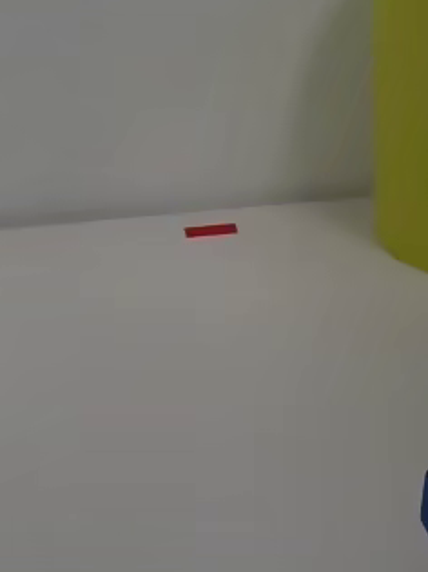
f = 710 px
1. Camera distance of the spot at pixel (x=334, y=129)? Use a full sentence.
The spot at pixel (x=334, y=129) appears at a camera distance of 25.6 in.
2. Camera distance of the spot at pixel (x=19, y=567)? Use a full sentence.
The spot at pixel (x=19, y=567) appears at a camera distance of 13.1 in.
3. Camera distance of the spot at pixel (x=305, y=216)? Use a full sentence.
The spot at pixel (x=305, y=216) appears at a camera distance of 25.6 in.
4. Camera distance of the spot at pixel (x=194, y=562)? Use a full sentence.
The spot at pixel (x=194, y=562) appears at a camera distance of 13.1 in.
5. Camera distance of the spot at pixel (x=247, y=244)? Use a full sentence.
The spot at pixel (x=247, y=244) appears at a camera distance of 24.0 in.
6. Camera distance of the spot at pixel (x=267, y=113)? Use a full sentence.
The spot at pixel (x=267, y=113) appears at a camera distance of 25.0 in.
